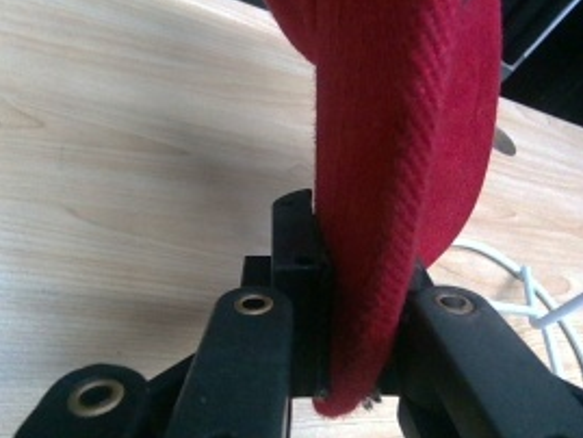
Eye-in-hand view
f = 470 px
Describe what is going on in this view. A black gripper is holding a piece of red fabric between its jaws above a pale table with a wood grain. A white cable lies on the right side, and there are dark objects in the upper right corner.
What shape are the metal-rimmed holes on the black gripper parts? Round
I'd like the distance from the camera to the red fabric at 402,161. I need it in centimetres. Leave out the unit. 6.6
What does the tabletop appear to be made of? Light wood or wood-look laminate
Pick the farther one: the surface at 14,196 or the surface at 154,129. surface at 154,129
